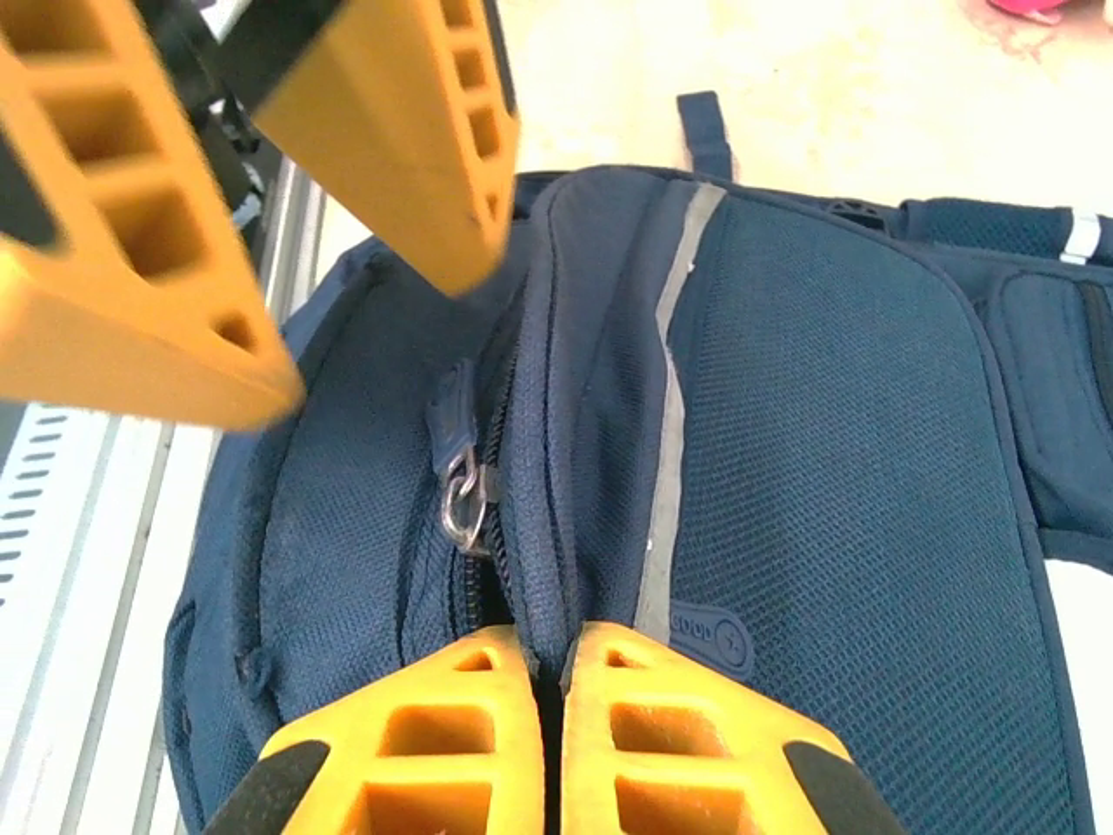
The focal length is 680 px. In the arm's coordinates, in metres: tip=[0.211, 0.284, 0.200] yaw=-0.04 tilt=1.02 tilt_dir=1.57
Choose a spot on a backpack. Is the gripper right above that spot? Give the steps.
Backpack: at (724, 468)
Spot straight below the gripper: (604, 780)
Gap right in the picture ≈ 0.034 m
Gap up in the picture ≈ 0.054 m
Picture right, in the arm's axes = (cos(yaw), sin(yaw)) = (cos(-0.04), sin(-0.04)) = (0.999, -0.040)
Picture up, in the arm's axes = (-sin(yaw), cos(yaw)) = (0.040, 0.999)
Move = gap right * picture right + gap up * picture up = 0.034 * (0.999, -0.040) + 0.054 * (0.040, 0.999) = (0.036, 0.053) m
New position = tip + move = (0.211, 0.284) + (0.036, 0.053) = (0.247, 0.337) m
Distance to move = sqrt(0.036^2 + 0.053^2) = 0.064 m
Lined up (within 0.02 m)? 0.064 >= 0.02, so no
